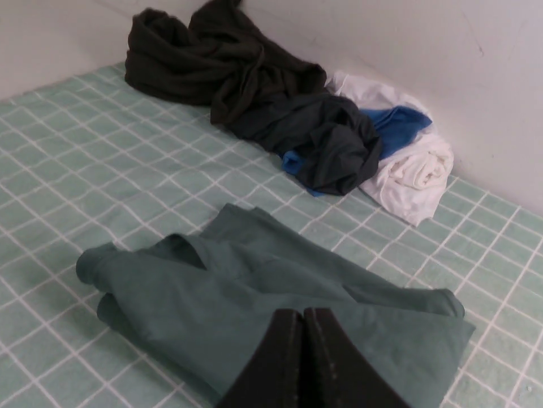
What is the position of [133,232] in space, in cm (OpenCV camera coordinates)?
(-16.7, 3.4, 62.9)

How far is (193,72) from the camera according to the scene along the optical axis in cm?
83.8

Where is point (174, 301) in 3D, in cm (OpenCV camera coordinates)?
(-9.2, 9.2, 48.9)

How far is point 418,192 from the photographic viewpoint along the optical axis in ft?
2.385

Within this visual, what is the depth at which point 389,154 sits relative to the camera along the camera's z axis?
0.758 m

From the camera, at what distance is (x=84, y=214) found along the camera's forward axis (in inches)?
25.42

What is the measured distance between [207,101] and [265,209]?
0.271 meters

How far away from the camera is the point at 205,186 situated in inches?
28.07

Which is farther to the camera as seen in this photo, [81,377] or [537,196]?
[537,196]

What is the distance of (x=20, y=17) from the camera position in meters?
1.118

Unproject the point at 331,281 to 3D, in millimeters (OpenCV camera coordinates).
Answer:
(67, 86, 564)

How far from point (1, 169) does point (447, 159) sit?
0.629 meters

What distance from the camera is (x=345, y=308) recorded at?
0.510 metres

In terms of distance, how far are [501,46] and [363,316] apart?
42.6 cm

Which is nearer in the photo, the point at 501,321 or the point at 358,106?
the point at 501,321

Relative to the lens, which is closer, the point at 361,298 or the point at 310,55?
the point at 361,298

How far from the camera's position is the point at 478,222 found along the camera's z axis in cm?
70.9

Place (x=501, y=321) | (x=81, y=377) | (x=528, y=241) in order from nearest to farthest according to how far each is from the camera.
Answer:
(x=81, y=377)
(x=501, y=321)
(x=528, y=241)

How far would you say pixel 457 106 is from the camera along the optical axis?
761 millimetres

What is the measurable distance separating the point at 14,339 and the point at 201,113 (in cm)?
48.2

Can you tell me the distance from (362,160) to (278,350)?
64.7 centimetres

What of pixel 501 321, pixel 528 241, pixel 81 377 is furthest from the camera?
pixel 528 241

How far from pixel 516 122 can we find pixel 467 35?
138mm
